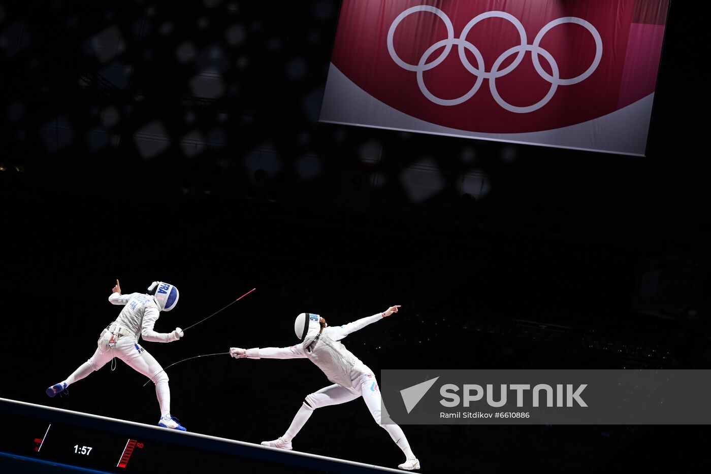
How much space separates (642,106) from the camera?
15.1 metres

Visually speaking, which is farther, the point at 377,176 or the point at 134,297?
the point at 377,176

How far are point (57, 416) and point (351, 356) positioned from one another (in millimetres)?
3018

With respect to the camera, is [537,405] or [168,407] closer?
[168,407]

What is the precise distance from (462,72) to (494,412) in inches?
173

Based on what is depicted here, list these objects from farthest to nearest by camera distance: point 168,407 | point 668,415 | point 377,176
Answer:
point 377,176 > point 668,415 > point 168,407

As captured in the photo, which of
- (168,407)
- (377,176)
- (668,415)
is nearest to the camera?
(168,407)

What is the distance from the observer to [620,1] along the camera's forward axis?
15578 millimetres

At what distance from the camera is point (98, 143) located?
18.3m

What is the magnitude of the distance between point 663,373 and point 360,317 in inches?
159

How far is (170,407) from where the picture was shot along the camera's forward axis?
15969 mm

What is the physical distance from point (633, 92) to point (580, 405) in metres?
3.93

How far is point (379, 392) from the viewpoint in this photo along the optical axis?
38.5ft

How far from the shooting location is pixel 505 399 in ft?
51.0

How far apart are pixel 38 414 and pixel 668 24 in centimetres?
1042

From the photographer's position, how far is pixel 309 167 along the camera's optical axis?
691 inches

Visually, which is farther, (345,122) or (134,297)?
(345,122)

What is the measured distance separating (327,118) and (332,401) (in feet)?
17.4

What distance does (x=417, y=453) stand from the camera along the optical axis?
14.9 m

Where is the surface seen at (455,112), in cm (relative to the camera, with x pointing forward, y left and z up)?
(1594, -129, 162)

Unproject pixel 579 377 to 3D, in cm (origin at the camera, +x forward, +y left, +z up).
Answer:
(1566, -285, -179)

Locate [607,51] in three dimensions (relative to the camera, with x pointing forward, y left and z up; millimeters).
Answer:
(15484, -3174, 2337)

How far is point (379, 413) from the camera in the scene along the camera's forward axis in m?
11.6
